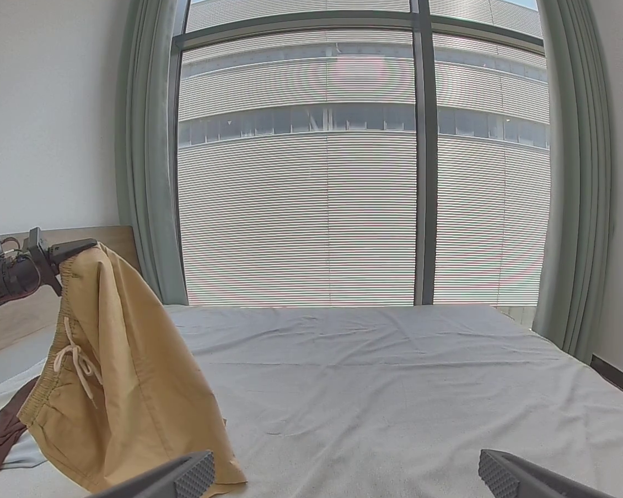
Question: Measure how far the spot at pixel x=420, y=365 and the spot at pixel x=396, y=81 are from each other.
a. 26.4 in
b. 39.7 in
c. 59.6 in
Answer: c

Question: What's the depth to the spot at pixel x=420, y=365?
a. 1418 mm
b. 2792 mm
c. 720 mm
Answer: c

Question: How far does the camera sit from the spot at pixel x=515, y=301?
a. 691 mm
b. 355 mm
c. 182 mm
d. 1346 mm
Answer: d

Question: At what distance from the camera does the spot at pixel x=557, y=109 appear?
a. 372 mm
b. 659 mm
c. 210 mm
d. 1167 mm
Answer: d

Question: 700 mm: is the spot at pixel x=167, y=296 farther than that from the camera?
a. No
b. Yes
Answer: b

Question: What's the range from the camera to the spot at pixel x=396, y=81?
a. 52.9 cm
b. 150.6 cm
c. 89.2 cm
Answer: b

